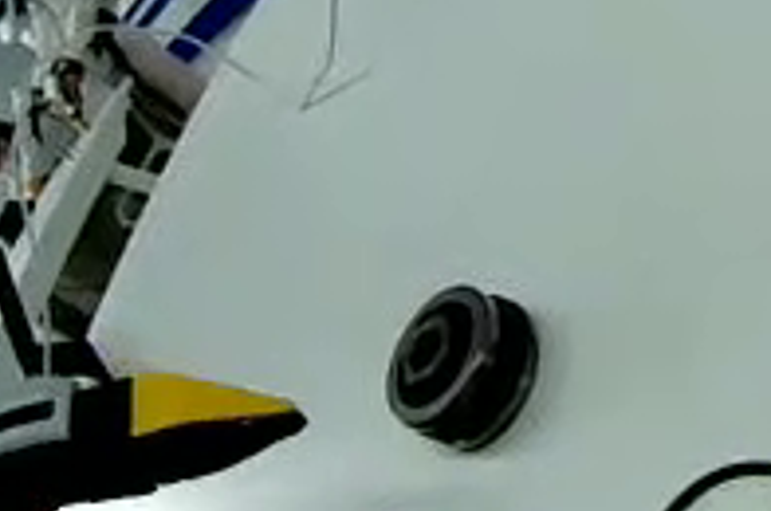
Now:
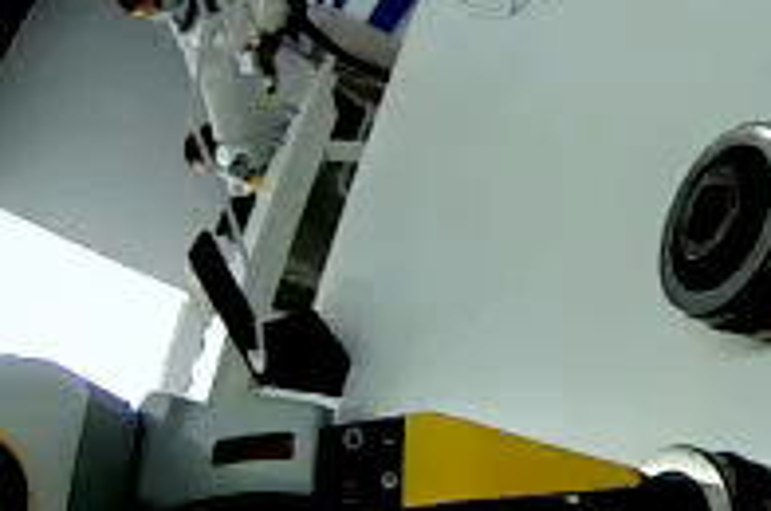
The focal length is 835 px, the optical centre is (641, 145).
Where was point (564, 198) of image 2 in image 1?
[323, 297]
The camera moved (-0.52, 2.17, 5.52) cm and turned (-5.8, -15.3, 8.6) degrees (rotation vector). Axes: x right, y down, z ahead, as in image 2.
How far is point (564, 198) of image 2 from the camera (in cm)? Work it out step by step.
Match in image 1: (323, 297)
Lens distortion: too large to triangulate
Estimated depth: about 28.2 cm
